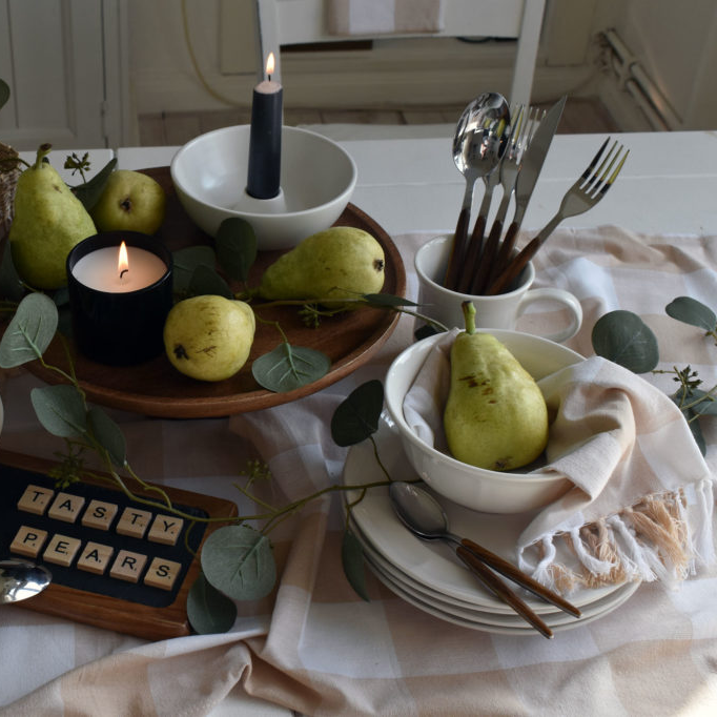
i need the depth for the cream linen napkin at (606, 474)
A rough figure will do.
1006 mm

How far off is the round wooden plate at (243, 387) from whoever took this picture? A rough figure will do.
1125 mm

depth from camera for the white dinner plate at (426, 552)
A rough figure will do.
1040 mm

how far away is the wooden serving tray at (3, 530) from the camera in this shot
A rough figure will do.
1099 mm

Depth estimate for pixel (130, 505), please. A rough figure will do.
1119 mm

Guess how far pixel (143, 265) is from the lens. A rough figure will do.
1150 mm

